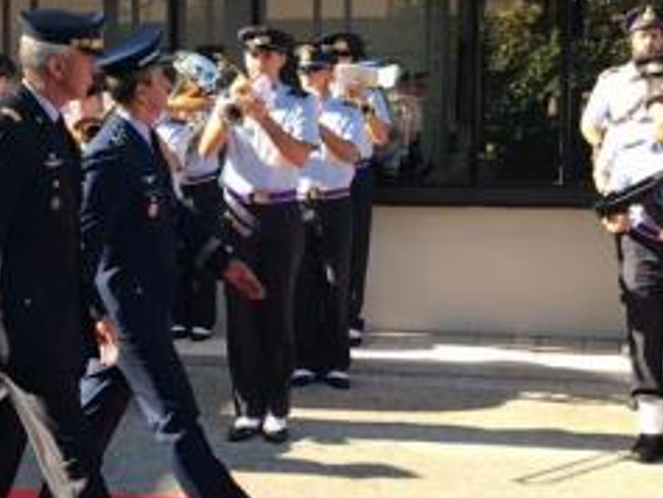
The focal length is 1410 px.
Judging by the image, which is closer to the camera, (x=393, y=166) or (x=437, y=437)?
(x=437, y=437)

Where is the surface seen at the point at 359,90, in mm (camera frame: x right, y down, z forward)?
(167, -954, 8535)

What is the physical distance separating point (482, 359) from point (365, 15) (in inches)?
105

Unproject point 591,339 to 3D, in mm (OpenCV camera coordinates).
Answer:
(1747, 608, 9899)

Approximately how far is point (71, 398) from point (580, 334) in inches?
240

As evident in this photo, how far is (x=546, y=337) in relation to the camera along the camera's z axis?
9.94 m

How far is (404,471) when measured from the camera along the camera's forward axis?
6831 millimetres

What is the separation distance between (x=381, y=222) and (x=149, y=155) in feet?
16.5

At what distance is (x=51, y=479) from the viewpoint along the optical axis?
172 inches

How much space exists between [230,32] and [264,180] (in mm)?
3266

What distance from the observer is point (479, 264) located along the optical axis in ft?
33.0

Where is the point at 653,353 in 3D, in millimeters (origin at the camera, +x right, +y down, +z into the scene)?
(1495, 485, 6885)

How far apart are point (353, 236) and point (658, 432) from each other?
2.80 m

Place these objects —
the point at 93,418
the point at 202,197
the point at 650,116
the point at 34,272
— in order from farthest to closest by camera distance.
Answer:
the point at 202,197 > the point at 650,116 > the point at 93,418 > the point at 34,272

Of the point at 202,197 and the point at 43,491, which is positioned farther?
the point at 202,197

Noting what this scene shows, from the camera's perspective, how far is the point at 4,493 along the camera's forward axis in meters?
4.64

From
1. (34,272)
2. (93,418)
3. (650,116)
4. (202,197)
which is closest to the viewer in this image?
(34,272)

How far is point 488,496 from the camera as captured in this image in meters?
6.45

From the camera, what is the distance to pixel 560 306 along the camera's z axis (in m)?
9.98

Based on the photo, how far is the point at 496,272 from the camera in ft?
33.0

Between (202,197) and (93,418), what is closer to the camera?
(93,418)

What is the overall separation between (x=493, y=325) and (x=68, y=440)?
603 cm

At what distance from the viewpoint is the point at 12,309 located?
434 cm
